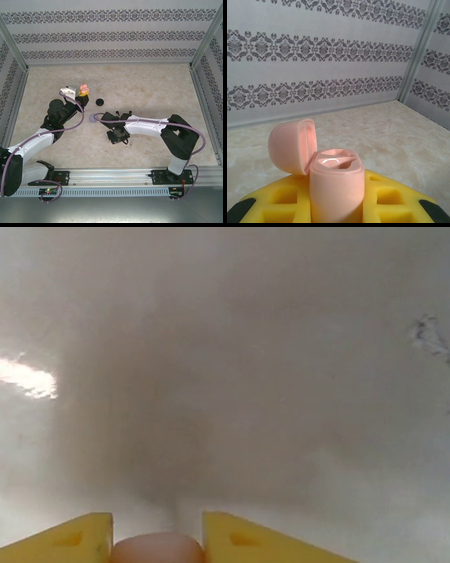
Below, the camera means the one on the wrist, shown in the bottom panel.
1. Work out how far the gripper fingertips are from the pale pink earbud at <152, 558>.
0.5 cm
